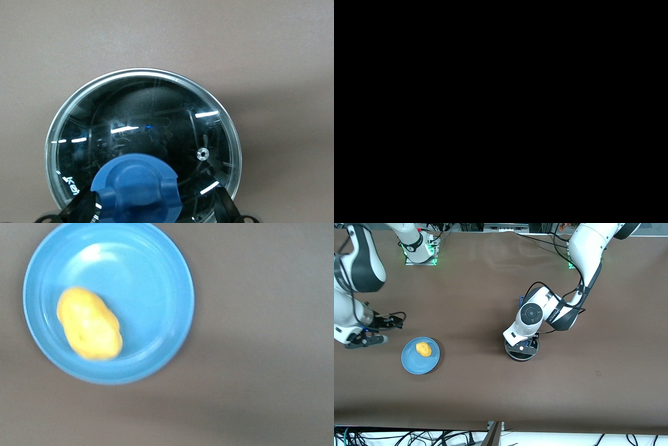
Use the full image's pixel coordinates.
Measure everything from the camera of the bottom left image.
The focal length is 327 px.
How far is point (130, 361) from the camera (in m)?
0.410
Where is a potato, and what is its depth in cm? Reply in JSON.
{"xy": [89, 324], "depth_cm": 35.6}
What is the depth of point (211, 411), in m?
0.435
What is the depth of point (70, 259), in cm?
38.4
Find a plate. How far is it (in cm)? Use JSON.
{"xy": [167, 291], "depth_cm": 38.9}
